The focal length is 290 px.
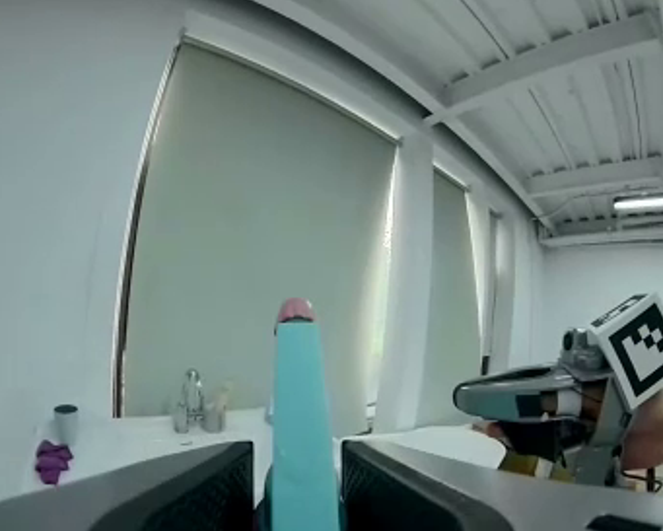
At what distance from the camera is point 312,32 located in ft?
4.684

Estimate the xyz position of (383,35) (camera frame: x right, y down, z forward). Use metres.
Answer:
(0.324, -1.360, 1.525)

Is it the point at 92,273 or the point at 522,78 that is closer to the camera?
the point at 92,273

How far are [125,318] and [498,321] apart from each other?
3208mm

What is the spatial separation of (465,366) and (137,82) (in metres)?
2.856

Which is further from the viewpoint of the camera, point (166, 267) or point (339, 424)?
point (339, 424)

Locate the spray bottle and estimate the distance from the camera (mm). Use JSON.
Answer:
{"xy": [306, 454], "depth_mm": 66}

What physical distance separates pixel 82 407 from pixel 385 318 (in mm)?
1620

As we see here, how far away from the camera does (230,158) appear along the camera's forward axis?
1.280 meters

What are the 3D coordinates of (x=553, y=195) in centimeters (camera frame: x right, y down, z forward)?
(254.8, -85.1, 297.7)

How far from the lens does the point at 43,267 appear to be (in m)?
0.692

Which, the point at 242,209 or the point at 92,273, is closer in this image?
the point at 92,273

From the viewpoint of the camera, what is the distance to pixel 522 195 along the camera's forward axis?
9.508ft

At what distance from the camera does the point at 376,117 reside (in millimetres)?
1822

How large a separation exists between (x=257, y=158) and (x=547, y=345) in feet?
13.683

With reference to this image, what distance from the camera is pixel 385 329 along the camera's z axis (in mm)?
1802

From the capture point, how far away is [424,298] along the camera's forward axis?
186.7cm

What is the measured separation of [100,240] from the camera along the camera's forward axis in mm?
814
